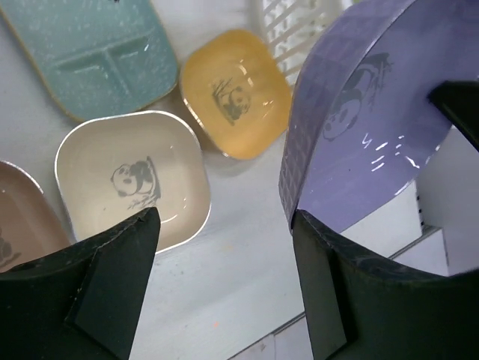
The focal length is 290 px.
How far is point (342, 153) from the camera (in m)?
0.193
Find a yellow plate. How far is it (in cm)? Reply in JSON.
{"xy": [235, 89], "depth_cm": 39.1}
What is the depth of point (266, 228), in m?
0.416
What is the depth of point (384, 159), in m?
0.209
